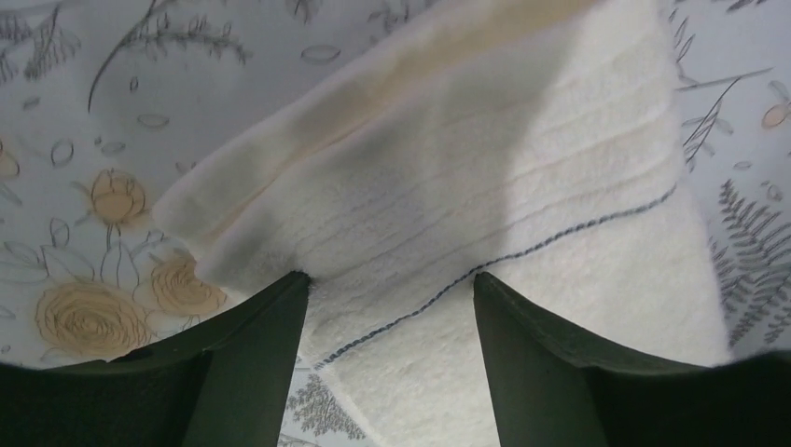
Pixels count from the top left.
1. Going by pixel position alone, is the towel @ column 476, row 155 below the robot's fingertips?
No.
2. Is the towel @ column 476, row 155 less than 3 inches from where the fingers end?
Yes.
